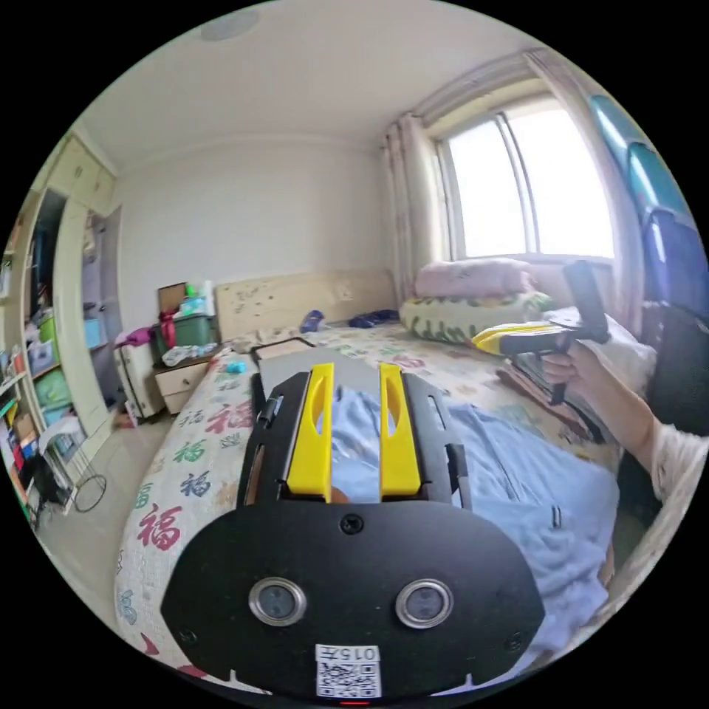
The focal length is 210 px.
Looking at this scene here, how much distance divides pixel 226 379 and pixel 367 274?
10.844 ft

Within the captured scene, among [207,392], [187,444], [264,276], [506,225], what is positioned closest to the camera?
[187,444]

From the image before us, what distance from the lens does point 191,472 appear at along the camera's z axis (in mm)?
581

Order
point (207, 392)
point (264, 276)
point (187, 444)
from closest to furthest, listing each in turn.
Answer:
point (187, 444), point (207, 392), point (264, 276)

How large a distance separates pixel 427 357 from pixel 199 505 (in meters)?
1.693

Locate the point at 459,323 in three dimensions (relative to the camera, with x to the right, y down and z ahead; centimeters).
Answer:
(94.5, -34.7, 176.4)

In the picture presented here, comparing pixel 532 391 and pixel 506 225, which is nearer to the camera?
pixel 532 391

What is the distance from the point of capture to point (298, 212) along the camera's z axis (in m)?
3.109

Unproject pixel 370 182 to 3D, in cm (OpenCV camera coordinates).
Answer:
(27.0, -384.0, 344.1)

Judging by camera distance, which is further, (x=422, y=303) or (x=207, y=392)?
(x=422, y=303)

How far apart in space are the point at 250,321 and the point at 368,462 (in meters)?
3.241

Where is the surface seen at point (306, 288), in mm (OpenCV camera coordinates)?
(-904, -1293, 3473)

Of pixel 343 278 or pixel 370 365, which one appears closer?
pixel 370 365

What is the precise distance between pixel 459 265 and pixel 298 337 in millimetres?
2292

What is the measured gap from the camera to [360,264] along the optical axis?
3863 mm

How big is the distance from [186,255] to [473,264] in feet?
13.613

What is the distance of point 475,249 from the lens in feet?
9.081

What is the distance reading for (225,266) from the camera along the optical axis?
2.830m

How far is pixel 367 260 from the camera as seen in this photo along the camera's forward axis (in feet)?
12.795

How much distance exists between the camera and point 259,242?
2984mm

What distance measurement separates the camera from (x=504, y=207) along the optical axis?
206.1 centimetres

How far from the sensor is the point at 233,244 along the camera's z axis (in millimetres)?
2795

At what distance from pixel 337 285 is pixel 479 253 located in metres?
2.553
